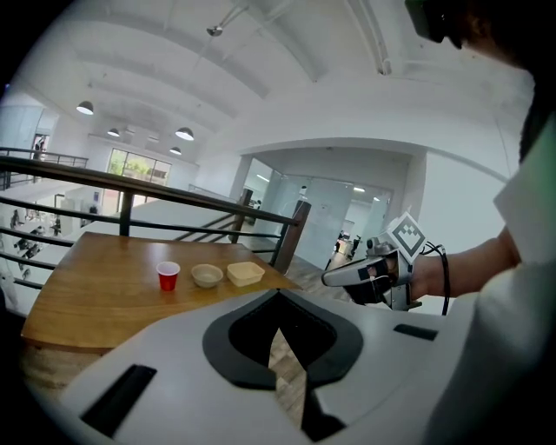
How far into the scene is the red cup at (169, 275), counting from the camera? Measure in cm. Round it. Depth: 31cm.
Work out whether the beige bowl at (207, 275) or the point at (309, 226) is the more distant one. It would be the point at (309, 226).
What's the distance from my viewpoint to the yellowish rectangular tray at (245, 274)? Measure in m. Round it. The camera is 0.57m from the yellowish rectangular tray at (245, 274).
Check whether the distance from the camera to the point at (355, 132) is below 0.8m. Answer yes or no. no
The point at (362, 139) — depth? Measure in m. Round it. About 1.19m from the camera.
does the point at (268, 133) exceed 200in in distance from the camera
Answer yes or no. no
